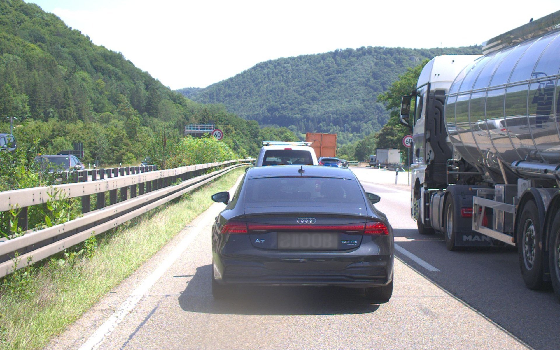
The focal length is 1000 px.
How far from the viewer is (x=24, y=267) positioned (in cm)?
889

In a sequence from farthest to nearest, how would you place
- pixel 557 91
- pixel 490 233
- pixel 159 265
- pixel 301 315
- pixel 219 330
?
pixel 490 233, pixel 159 265, pixel 557 91, pixel 301 315, pixel 219 330

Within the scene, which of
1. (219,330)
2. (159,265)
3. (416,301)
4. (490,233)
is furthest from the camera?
(490,233)

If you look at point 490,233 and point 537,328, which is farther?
point 490,233

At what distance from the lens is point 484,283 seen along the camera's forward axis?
39.6ft

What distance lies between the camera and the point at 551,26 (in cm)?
1401

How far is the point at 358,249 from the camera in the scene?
933 cm

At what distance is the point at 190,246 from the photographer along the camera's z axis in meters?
16.9

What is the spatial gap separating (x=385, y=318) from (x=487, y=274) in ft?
13.9

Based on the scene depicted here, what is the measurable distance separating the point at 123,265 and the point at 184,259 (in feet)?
7.13

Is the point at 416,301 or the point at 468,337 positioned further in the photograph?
the point at 416,301

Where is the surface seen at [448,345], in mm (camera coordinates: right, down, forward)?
(1399, 1422, 8227)

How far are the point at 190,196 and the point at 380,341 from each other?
19354mm

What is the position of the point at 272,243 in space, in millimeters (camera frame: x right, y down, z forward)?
(-54, 678, 9394)

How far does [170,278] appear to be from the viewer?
12.4m

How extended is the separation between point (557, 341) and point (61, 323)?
420 cm

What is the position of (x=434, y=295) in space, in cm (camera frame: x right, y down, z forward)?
(175, 138, 1123)

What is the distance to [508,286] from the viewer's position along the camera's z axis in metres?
12.0

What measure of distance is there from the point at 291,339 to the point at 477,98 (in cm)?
865

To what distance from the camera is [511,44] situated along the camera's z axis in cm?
1637

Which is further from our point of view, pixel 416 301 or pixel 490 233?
pixel 490 233

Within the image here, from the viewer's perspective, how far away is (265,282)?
9274 mm

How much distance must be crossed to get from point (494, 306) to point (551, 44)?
4038mm
